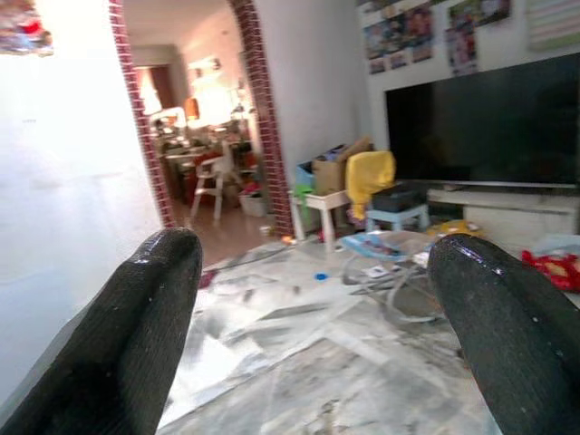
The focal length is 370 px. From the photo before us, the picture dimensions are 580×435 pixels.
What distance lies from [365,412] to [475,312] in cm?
123.3

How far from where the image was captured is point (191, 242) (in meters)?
0.09

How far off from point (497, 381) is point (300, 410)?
4.174 ft

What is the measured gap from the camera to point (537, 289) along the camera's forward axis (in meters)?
0.07

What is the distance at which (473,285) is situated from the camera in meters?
0.08

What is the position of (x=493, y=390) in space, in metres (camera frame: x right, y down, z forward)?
(0.044, 0.037, 0.079)

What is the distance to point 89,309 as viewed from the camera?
0.218 feet

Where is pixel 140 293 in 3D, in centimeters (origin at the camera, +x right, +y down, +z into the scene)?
(-2.8, 1.4, 6.8)

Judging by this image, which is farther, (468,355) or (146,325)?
(468,355)

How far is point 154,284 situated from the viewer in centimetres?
7.2

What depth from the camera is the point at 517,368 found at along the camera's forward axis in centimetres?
7.0

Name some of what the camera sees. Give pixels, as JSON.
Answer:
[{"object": "brick-edged doorway", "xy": [195, 136]}]

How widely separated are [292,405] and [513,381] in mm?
1300

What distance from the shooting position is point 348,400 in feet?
3.96

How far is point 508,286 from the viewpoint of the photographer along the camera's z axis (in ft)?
0.24

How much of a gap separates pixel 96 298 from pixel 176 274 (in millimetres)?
16
